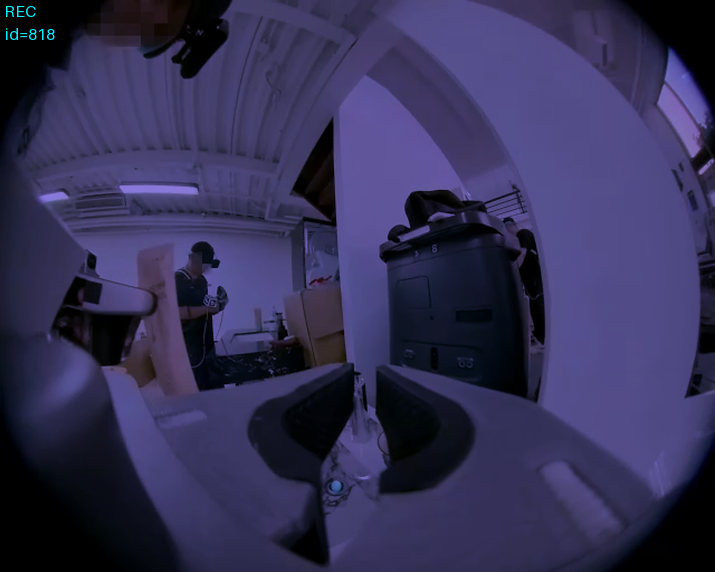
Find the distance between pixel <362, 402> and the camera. 329 millimetres
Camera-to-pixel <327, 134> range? 1590 millimetres
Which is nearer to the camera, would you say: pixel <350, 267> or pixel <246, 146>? pixel <350, 267>
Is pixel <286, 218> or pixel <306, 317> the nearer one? pixel <306, 317>
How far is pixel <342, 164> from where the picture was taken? 997 millimetres
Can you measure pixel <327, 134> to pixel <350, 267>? 1786 millimetres
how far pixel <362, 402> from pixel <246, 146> 2665 millimetres
